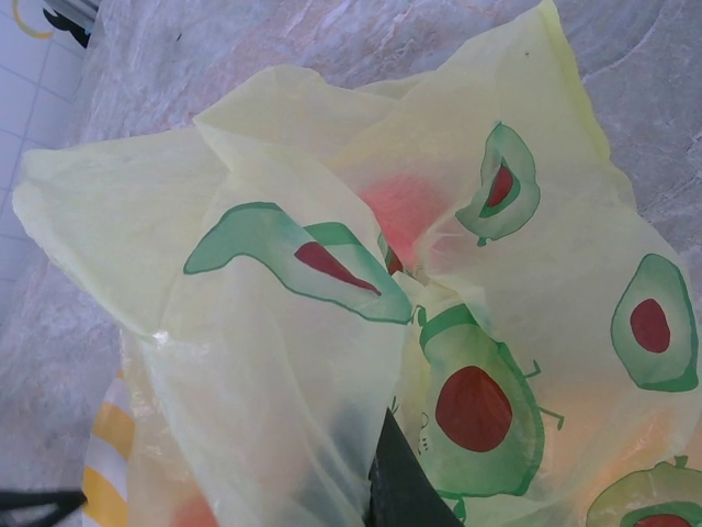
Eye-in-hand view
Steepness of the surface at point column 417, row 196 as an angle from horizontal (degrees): 39°
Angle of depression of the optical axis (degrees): 55°
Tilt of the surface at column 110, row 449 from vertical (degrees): 86°
